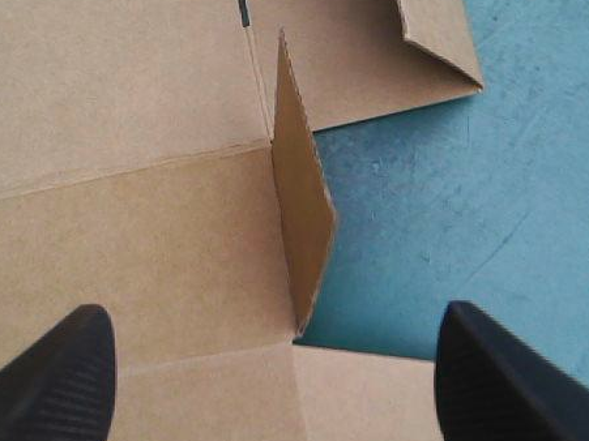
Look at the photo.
Operator: Compute the depth of the point at (333, 51) in camera coordinates. Measure in cm. A rough figure will do. Spell it out.
Robot: Thirty-two centimetres
Operator: Where in the image can you see the box? It may not be in the frame, in which case answer unknown.
Robot: (43, 67)
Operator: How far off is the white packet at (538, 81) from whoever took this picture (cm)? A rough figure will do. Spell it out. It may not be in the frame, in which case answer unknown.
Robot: unknown
Operator: What's the length of the vector from the point at (579, 60) to the point at (297, 24) (cm)? A rough figure will do. Spell it out.
Robot: Fourteen centimetres
